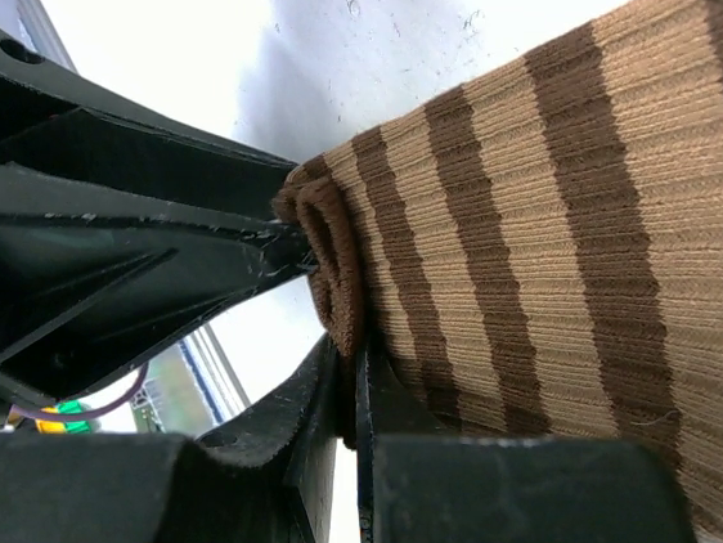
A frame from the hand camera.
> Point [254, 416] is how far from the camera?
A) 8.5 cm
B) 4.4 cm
A
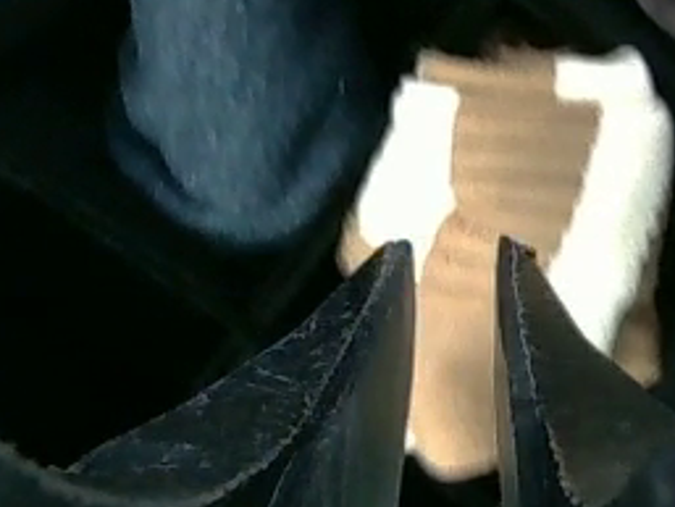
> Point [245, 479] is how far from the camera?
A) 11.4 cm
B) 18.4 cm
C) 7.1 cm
C
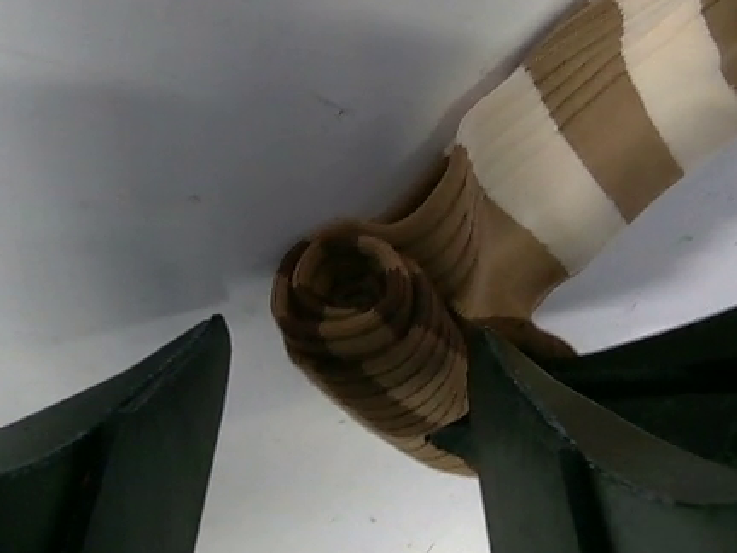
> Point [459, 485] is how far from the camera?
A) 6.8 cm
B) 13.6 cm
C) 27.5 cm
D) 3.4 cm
C
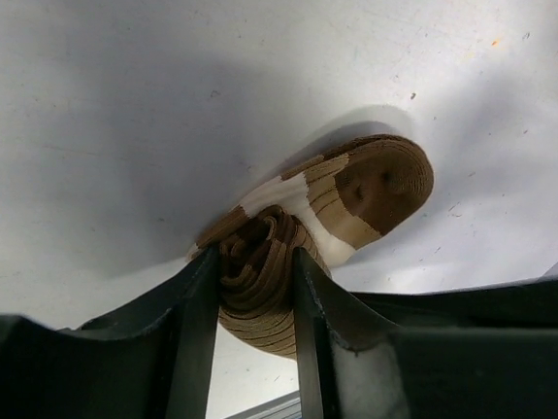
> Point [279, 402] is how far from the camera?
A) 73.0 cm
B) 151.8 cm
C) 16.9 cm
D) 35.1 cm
D
